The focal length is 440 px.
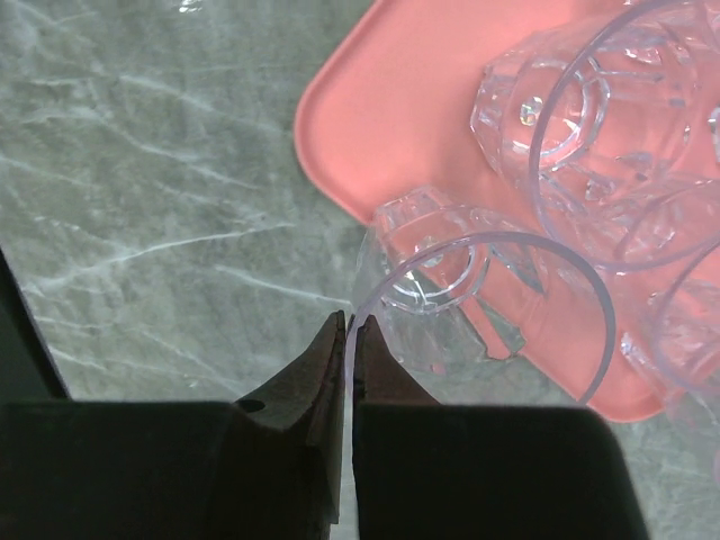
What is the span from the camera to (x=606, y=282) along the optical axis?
0.244m

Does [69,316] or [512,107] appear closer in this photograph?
[512,107]

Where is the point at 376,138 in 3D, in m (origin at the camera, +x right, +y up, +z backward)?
(0.004, 0.061, -0.210)

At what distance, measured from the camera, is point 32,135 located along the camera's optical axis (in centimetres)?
19.9

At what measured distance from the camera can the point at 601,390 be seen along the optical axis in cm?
29.8

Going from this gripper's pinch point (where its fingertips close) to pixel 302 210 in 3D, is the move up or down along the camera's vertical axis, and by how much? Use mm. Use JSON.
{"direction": "up", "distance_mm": 48}

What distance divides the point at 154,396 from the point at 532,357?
0.762ft

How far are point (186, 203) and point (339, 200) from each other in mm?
77

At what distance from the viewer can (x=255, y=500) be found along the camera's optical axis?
0.137 ft

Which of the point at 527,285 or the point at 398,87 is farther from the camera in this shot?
the point at 527,285

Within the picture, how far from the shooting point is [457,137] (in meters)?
0.214

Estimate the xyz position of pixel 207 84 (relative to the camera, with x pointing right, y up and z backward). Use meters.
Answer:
(-0.072, 0.082, -0.196)

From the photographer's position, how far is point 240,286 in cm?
24.3

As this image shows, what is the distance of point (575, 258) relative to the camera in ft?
0.760

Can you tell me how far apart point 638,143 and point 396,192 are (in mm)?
125

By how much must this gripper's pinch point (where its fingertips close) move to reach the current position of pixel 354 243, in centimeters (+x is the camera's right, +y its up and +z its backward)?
(-0.2, 3.1, -8.8)

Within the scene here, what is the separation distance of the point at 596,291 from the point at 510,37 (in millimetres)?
141

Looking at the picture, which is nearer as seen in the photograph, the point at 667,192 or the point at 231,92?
the point at 231,92

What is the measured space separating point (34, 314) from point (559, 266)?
0.932 ft

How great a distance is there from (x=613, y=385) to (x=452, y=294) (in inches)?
6.12

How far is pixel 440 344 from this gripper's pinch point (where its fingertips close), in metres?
0.107

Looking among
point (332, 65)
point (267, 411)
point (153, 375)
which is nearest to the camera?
point (267, 411)

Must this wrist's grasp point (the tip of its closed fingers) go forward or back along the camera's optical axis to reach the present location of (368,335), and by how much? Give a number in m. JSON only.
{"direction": "back", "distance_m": 0.033}

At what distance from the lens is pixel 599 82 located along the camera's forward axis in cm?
20.8

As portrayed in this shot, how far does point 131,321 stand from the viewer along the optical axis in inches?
9.72

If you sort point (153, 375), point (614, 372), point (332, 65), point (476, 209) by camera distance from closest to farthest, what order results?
1. point (332, 65)
2. point (476, 209)
3. point (153, 375)
4. point (614, 372)

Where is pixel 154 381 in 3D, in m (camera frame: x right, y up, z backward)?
(-0.130, -0.069, -0.267)
